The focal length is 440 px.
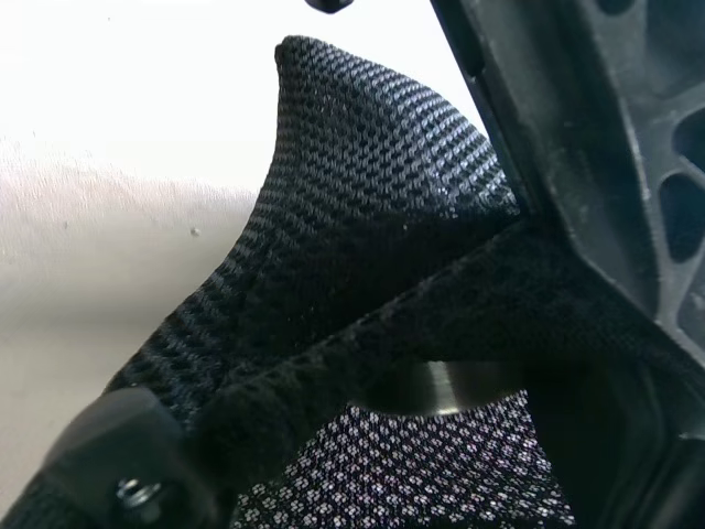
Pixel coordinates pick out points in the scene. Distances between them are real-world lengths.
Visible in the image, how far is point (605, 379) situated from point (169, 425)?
6.0 cm

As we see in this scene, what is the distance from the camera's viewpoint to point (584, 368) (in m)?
0.064

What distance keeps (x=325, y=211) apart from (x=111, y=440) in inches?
1.84

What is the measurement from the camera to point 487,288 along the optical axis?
60mm

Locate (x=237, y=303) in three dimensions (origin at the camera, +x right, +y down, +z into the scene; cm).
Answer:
(-1.8, 0.6, 7.0)

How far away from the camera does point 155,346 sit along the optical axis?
69 mm

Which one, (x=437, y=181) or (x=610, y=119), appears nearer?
(x=610, y=119)

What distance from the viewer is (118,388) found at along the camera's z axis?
0.065 m

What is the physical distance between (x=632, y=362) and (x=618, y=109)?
3.5cm

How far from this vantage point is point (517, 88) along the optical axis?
0.051 meters

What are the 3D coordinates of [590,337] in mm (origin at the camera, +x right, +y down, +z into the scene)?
(35, 10, 61)

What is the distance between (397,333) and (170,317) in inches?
1.56

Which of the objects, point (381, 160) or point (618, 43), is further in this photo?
point (381, 160)

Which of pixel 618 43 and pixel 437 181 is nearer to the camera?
pixel 618 43

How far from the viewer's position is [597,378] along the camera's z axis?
0.062 m

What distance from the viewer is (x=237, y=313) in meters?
0.069

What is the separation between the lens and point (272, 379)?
5.6 centimetres

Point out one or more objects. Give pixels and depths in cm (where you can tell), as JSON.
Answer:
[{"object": "pouch", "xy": [364, 209], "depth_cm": 7.5}, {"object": "metal cup", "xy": [442, 386]}]
